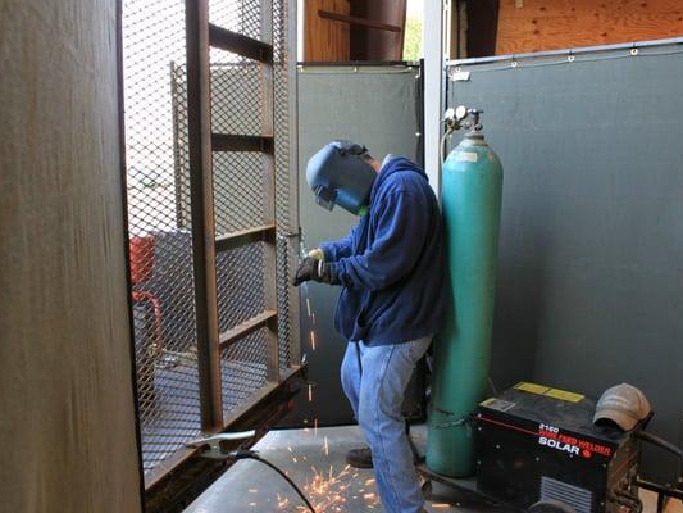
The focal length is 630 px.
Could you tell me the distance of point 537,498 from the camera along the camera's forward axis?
274cm

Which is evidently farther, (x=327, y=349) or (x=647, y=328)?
(x=327, y=349)

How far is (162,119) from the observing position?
1705mm

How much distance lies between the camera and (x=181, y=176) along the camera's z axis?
1.81m

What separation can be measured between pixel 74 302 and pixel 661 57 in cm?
289

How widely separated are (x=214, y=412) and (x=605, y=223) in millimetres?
2171

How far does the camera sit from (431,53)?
13.3 ft

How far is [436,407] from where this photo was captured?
324 cm

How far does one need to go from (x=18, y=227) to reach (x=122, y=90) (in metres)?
0.53

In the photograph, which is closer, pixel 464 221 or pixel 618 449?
pixel 618 449

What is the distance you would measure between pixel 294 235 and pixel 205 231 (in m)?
0.76

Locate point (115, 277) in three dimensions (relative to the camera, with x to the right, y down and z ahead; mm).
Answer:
(-399, 37, 1108)

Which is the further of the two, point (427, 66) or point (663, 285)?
point (427, 66)

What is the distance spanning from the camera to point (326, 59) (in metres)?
5.33

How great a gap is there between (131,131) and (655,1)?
16.5ft

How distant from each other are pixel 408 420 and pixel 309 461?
64 centimetres

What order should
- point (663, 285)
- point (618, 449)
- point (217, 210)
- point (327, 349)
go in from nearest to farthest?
point (217, 210) < point (618, 449) < point (663, 285) < point (327, 349)

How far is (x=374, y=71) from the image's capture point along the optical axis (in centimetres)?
371

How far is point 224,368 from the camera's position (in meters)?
2.25

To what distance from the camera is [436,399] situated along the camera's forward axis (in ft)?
10.6

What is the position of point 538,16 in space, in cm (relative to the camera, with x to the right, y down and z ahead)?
(161, -196, 509)

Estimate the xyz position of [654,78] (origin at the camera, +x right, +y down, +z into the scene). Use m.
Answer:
(1.46, -0.83, 2.90)

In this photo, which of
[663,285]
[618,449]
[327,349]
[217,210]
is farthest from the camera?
[327,349]
